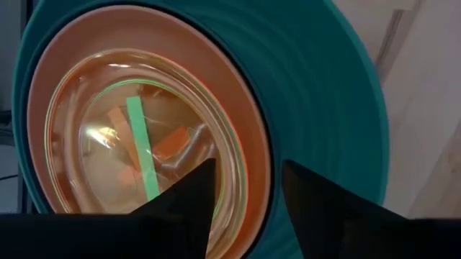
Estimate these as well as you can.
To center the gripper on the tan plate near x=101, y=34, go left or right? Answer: left
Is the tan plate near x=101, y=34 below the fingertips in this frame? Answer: no
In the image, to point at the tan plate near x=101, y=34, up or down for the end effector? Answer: up
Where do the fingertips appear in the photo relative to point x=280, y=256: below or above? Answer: above
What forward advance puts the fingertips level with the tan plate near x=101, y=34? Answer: 48 mm
